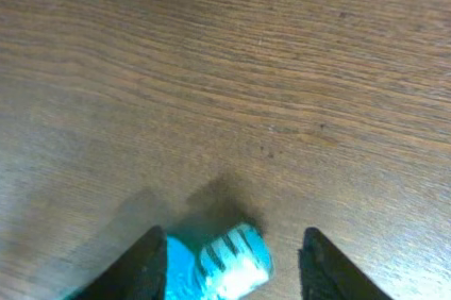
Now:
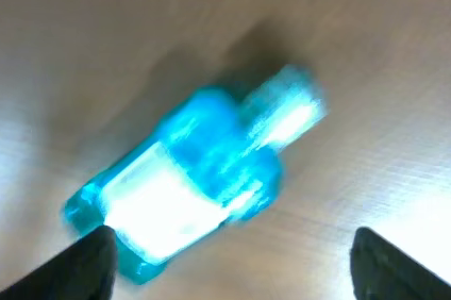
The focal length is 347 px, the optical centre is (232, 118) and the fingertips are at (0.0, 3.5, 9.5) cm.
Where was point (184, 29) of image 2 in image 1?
[150, 175]
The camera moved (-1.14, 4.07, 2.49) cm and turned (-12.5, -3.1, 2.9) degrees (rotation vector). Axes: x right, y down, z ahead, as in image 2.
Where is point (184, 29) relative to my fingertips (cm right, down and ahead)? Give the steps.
Same point in image 1: (150, 175)
Lens distortion: small
With the camera's turn undone = (150, 175) rotated by (12.5, 3.1, -2.9) degrees = (172, 102)
Shift in y = 102 - 29 = 73 px
Pixels from centre = 102 - 118 = -16 px
Depth = (focal length * move down - pixels from centre * move ahead) / shift = (347 * 4.07 - (-16) * 2.49) / 73 = (1412.29 - (-39.84)) / 73 = 1452.13 / 73 = 19.9 cm
Right of the camera = (x - centre x) * depth / focal length = (184 - 232) * 19.9 / 347 = -2.8 cm
Down from the camera = (y - centre y) * depth / focal length = (29 - 118) * 19.9 / 347 = -5.1 cm
Offset = (right, down, depth) - fingertips = (-2.8, -5.1, 19.9) - (0.0, 3.5, 9.5) = (-2.8, -8.6, 10.4) cm
Would closing now pinch that exact spot? no
